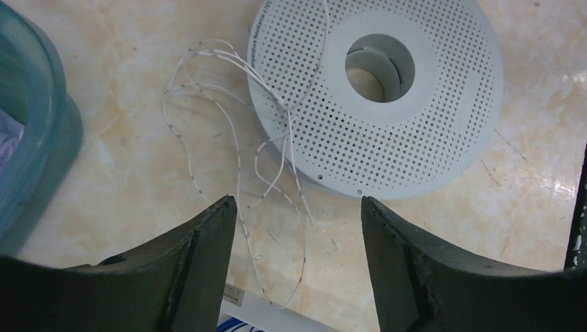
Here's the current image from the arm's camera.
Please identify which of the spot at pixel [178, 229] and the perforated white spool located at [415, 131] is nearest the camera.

spot at pixel [178, 229]

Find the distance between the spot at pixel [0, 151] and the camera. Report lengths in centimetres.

21.8

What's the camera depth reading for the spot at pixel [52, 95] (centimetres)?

18.5

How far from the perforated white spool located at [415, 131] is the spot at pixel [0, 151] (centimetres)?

30.6

